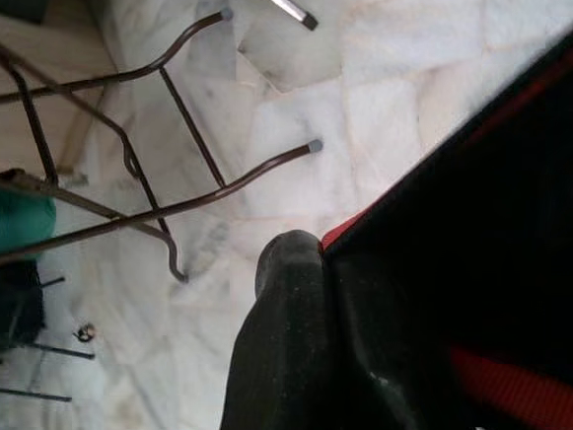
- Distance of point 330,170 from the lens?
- 34.6 inches
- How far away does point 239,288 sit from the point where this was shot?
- 42.5 inches
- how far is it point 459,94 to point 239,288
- 27.7 inches
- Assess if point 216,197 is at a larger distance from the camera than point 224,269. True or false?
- False
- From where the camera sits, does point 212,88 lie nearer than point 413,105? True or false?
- False
